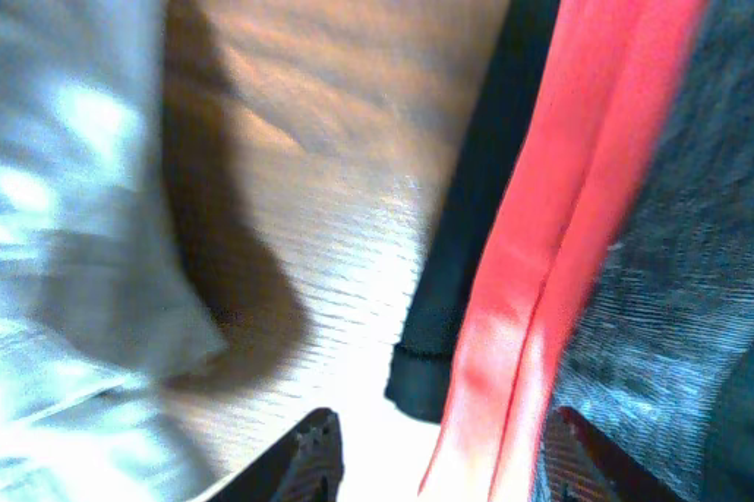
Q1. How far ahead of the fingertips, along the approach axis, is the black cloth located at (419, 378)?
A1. approx. 0.046 metres

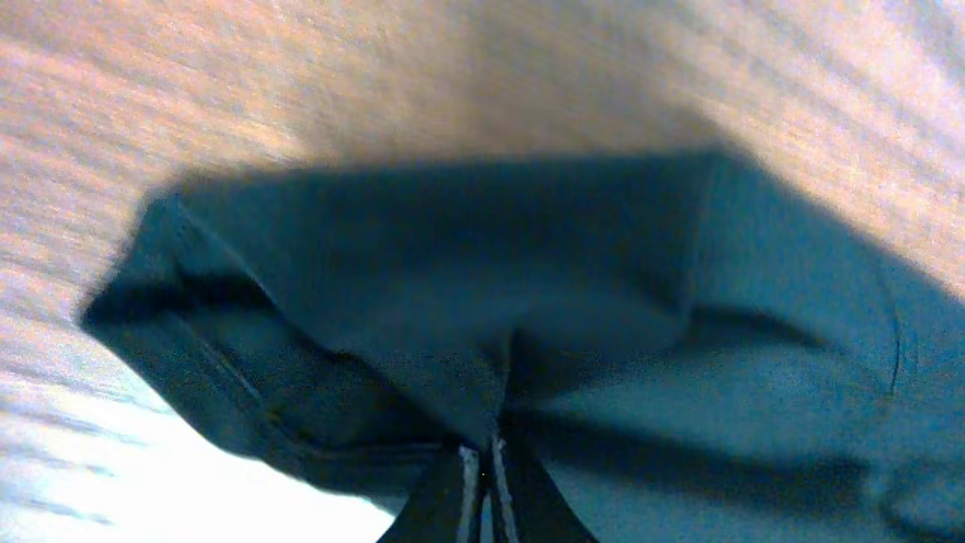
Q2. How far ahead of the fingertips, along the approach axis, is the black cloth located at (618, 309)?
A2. approx. 0.042 metres

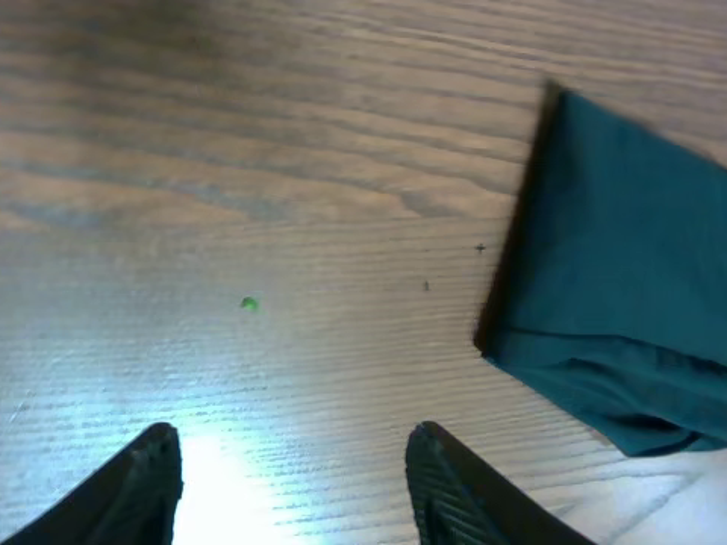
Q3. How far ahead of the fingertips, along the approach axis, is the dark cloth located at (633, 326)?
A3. approx. 0.175 metres

